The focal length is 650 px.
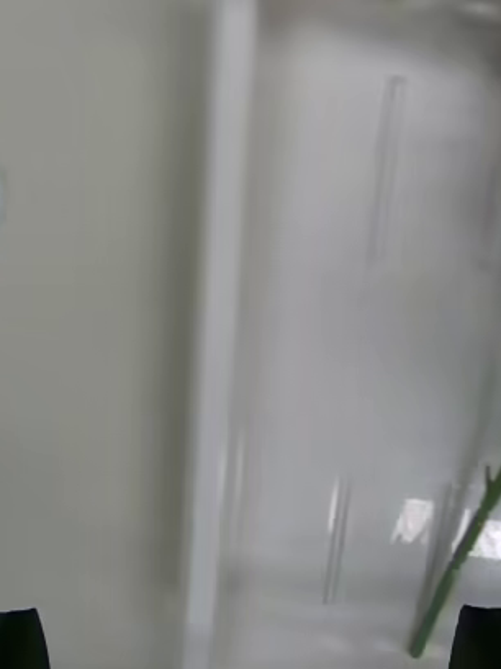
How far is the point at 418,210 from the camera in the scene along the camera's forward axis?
0.878ft

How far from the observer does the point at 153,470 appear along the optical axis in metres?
0.32

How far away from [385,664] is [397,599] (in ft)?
0.12

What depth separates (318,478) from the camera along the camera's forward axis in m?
0.31

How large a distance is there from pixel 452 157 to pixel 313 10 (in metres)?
0.08

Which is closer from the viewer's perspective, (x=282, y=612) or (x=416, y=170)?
(x=416, y=170)

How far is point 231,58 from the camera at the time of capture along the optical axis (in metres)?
0.22

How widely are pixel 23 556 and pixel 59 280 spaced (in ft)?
0.49

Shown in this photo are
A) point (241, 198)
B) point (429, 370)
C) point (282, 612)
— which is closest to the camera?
point (241, 198)

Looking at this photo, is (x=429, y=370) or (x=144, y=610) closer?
(x=429, y=370)

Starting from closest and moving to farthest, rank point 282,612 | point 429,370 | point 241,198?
point 241,198, point 429,370, point 282,612

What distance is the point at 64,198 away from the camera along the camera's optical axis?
0.27m

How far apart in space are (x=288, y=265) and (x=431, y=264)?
0.06 meters

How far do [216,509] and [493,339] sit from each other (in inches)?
5.61

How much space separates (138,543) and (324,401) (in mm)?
123

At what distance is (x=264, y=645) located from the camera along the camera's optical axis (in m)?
0.33

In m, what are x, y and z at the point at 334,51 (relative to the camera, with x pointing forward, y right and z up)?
(0.252, 0.034, 0.113)

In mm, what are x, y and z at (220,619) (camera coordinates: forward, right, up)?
(321, -15, -140)

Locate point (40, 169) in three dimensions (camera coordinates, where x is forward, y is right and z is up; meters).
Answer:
(0.270, -0.090, 0.071)

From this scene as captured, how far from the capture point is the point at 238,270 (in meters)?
0.25

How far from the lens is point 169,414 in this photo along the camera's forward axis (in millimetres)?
305

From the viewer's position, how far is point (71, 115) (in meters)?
0.26

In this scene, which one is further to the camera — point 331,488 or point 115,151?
point 331,488
